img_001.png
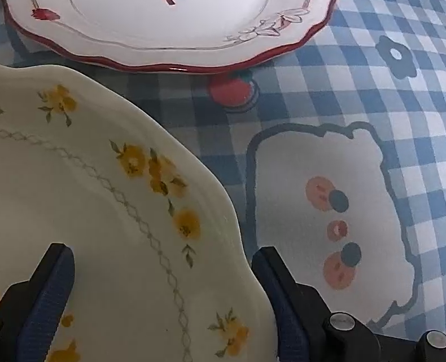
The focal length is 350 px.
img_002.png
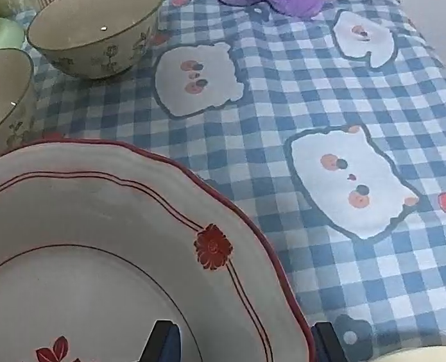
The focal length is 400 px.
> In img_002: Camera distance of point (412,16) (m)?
0.550
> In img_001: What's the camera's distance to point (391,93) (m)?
0.176
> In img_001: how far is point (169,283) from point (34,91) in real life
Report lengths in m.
0.082
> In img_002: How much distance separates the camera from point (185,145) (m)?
0.309
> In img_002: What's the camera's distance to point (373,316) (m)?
0.223
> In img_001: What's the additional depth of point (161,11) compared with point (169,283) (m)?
0.050
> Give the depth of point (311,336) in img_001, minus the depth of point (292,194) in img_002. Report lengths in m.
-0.200
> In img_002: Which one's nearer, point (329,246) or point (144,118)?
point (329,246)
